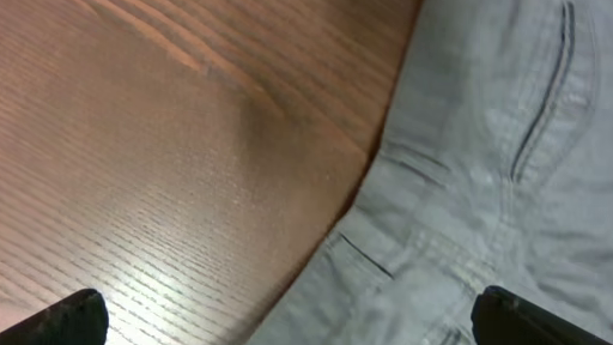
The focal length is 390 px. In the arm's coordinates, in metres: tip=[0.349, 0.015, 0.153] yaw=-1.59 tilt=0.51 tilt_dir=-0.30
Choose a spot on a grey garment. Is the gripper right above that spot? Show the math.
Grey garment: at (513, 199)
Spot straight below the gripper: (252, 230)
Error right in the image ≈ 0.191 m
Error up in the image ≈ 0.021 m
Image right, in the arm's axes = (cos(yaw), sin(yaw)) = (cos(-1.59), sin(-1.59)) = (-0.019, -1.000)
Image up, in the arm's axes = (-sin(yaw), cos(yaw)) = (1.000, -0.019)
Move = error right * image right + error up * image up = 0.191 * (-0.019, -1.000) + 0.021 * (1.000, -0.019) = (0.017, -0.191) m
Target = tip + move = (0.349, 0.015) + (0.017, -0.191) = (0.366, -0.176) m
Distance to move = sqrt(0.017^2 + (-0.191)^2) = 0.192 m
Lined up (within 0.02 m)? 0.192 >= 0.02, so no
